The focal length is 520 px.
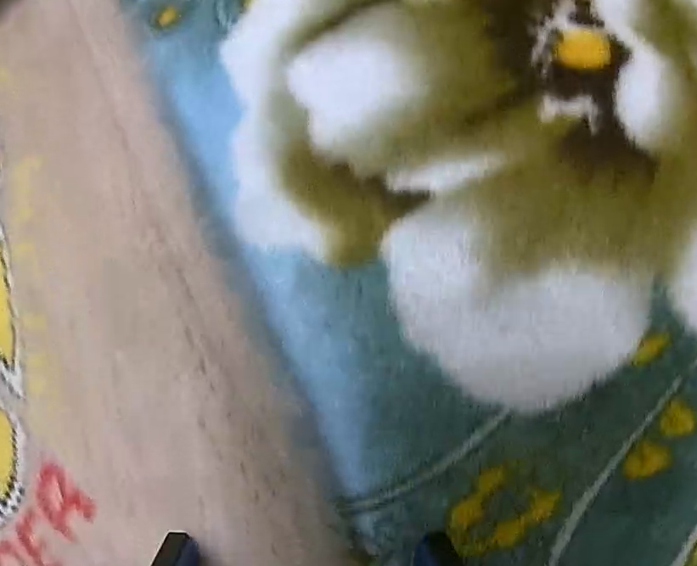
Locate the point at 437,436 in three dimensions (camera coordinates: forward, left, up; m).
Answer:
(0.104, -0.019, -0.031)

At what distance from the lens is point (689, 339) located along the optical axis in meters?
0.09

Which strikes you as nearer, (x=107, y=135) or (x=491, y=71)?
(x=491, y=71)

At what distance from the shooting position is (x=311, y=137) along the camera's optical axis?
112 millimetres

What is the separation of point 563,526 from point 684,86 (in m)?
0.10

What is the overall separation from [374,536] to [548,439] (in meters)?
0.04

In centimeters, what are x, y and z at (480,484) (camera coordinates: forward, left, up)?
(10.1, -2.9, -4.1)

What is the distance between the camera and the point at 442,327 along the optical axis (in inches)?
4.07

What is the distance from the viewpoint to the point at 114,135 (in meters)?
0.13

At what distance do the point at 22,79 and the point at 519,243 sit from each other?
0.507 ft

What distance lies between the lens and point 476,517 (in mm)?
101

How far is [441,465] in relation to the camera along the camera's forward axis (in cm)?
10.4

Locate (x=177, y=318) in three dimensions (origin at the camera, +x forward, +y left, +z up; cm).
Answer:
(11.8, 4.0, -0.8)

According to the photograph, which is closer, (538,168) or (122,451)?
(538,168)

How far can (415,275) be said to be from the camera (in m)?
0.10

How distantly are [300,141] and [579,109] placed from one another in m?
0.06

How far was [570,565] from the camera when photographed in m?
0.09

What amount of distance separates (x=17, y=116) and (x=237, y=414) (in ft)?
0.40

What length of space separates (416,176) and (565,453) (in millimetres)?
63

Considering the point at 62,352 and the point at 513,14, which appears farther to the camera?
the point at 62,352

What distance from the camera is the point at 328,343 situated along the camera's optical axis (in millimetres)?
111
